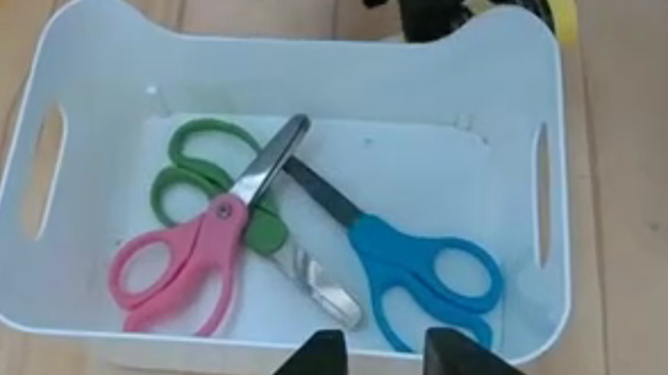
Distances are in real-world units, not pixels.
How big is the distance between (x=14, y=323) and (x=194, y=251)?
0.090 metres

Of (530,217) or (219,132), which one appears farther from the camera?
(219,132)

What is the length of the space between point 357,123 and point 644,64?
0.473ft

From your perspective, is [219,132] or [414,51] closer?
[414,51]

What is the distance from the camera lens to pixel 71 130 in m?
0.303

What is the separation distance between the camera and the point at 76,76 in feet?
0.989

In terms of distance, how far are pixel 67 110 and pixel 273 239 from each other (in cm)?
10.0

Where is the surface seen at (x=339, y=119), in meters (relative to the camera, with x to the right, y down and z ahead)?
(0.003, -0.032, 0.350)

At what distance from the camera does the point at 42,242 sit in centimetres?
28.0

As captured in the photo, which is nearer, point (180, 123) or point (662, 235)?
point (662, 235)

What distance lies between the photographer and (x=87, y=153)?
0.316 m

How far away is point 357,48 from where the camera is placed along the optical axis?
1.008ft

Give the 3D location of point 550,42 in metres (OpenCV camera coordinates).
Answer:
(0.079, -0.052, 0.272)

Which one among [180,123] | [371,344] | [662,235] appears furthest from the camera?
[180,123]

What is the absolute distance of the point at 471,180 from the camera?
33.6 cm

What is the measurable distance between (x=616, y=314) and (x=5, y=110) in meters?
0.305

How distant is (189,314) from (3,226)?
0.288 feet

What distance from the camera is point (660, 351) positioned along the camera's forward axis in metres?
0.302

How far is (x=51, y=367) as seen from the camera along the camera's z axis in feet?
1.018

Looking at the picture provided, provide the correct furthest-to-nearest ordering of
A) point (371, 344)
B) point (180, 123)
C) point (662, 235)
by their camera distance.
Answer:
point (180, 123) → point (662, 235) → point (371, 344)

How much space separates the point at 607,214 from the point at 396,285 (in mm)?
103

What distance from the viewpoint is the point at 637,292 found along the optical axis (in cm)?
31.4

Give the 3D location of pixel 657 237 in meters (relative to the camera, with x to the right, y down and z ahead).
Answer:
(0.143, 0.022, 0.325)
